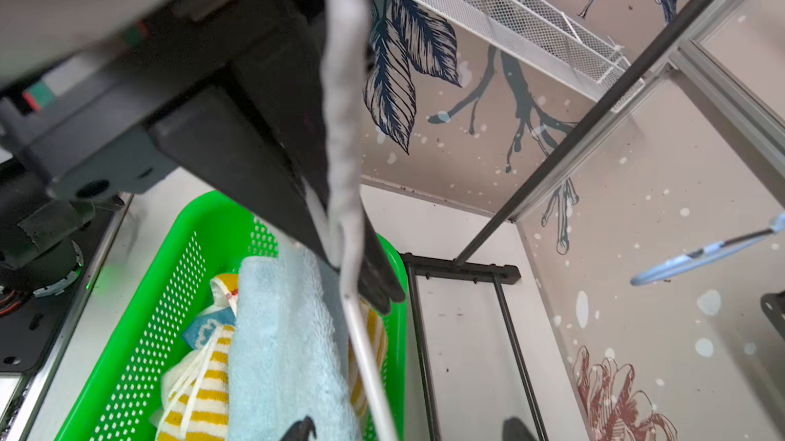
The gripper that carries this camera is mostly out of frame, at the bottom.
* **the light-blue terry towel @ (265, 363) horizontal side vs hand:** left
* **TCP approach distance the light-blue terry towel:** 144 millimeters
